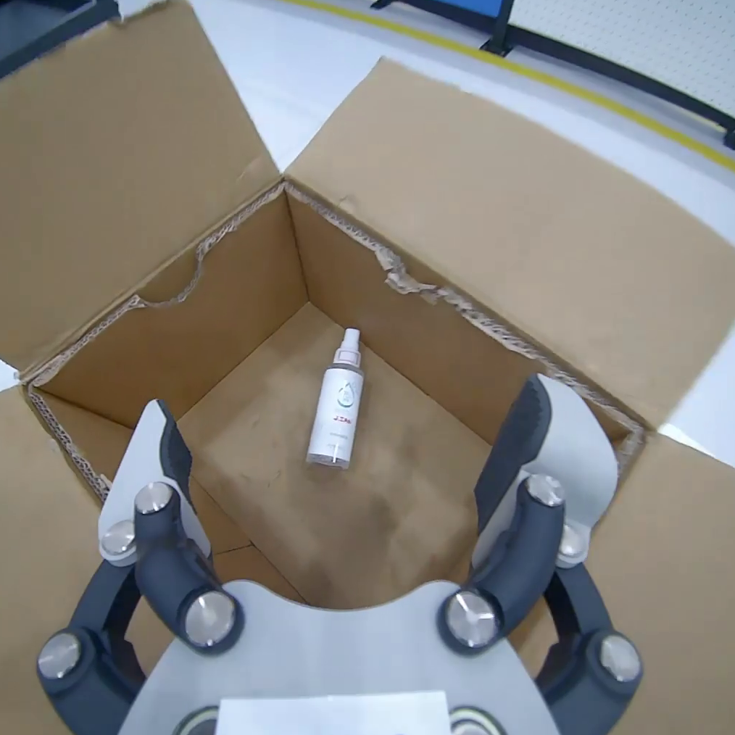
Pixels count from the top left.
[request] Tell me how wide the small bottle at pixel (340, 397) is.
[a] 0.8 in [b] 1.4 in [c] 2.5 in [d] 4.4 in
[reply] [b] 1.4 in
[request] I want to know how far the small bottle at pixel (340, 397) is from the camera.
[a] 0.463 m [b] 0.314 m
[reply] [b] 0.314 m
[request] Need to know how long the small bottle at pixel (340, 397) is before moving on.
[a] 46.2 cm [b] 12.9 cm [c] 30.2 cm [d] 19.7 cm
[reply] [b] 12.9 cm
